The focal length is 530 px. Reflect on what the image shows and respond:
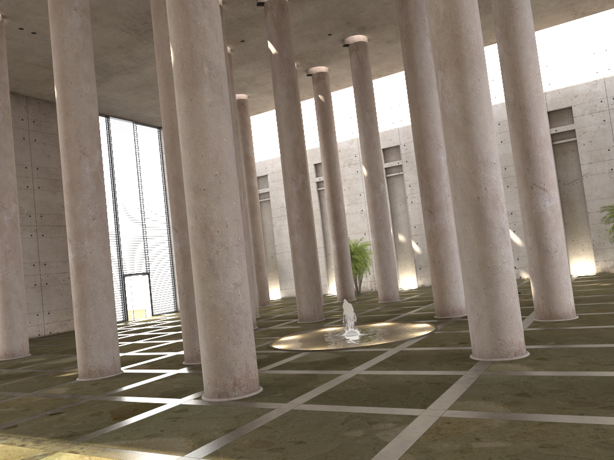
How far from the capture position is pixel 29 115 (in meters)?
23.3

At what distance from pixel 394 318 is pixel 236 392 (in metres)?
8.18

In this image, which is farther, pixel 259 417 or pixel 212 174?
pixel 212 174

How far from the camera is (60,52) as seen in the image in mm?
10749

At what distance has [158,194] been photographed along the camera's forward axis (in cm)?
2969

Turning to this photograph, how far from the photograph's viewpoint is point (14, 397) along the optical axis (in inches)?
370

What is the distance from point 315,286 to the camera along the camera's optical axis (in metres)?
16.4

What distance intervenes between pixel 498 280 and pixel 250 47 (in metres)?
16.0

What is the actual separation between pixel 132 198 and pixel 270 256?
27.9ft

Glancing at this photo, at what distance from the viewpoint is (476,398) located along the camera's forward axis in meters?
6.11

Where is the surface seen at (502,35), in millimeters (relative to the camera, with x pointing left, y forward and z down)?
(-4308, 11701, -4295)

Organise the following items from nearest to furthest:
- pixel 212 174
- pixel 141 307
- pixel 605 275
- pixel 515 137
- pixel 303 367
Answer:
pixel 212 174 < pixel 303 367 < pixel 515 137 < pixel 605 275 < pixel 141 307

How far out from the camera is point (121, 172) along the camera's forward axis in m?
27.4

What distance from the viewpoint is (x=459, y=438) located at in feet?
16.0

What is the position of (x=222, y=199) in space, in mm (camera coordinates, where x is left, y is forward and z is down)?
(1214, 7611, -433)

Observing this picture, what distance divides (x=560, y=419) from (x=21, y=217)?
74.5 feet

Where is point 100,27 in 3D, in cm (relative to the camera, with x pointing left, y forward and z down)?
(697, 1795, -685)

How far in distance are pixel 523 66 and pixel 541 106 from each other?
3.15ft

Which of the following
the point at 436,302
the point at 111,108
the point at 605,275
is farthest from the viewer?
the point at 111,108

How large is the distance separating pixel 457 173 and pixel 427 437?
4.54 meters

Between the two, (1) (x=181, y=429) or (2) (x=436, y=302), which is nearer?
(1) (x=181, y=429)

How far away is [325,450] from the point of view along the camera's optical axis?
496 centimetres

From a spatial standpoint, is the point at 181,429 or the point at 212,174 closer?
the point at 181,429
